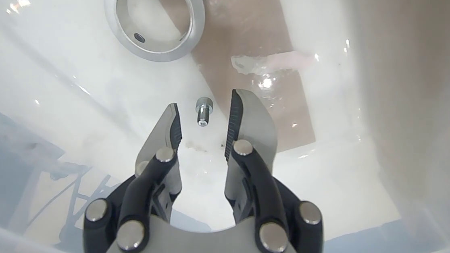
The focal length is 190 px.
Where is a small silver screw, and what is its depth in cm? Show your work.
Pixel: (201, 113)
Edge pixels: (204, 96), (204, 126)
Span in pixels = 126 - 96 = 30 px
Actual span: about 2.2 cm
Distance from the camera = focal length * actual span / span in pixels = 190 * 2.2 / 30 = 13.9 cm
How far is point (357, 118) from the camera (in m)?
0.155
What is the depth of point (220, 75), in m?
0.134
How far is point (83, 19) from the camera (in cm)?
11.0
